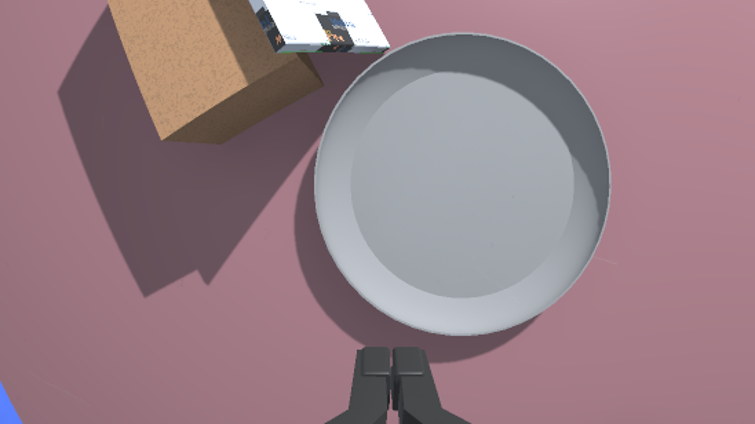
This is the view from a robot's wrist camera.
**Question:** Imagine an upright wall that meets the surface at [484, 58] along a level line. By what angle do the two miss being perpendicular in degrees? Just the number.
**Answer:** 30

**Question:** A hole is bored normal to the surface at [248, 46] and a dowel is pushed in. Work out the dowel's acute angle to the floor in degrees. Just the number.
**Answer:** 90

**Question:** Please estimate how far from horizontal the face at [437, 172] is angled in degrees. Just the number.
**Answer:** 0

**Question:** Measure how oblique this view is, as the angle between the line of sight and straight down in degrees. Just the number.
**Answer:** 7

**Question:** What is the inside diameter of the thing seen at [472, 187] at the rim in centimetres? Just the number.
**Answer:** 14

